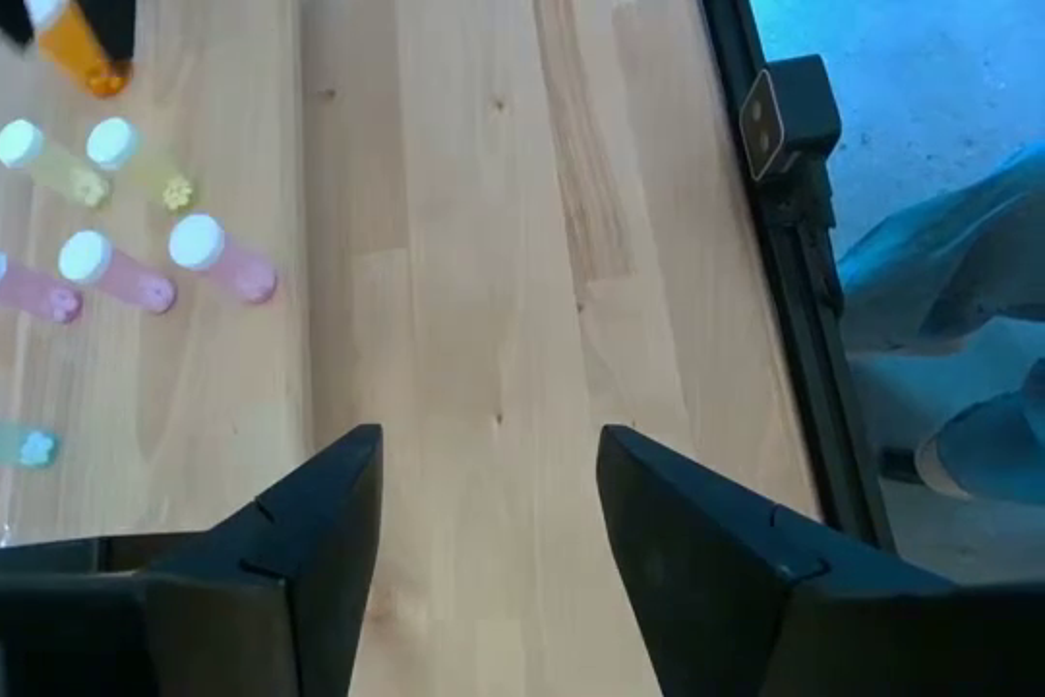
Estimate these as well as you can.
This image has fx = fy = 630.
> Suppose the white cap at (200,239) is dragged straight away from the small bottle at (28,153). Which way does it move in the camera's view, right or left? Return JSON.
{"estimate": "right"}
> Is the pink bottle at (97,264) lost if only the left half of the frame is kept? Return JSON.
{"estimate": "no"}
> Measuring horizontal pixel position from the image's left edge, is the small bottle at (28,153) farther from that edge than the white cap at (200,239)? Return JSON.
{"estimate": "no"}
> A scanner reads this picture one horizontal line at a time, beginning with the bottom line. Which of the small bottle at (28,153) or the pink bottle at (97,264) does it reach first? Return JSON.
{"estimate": "the pink bottle"}
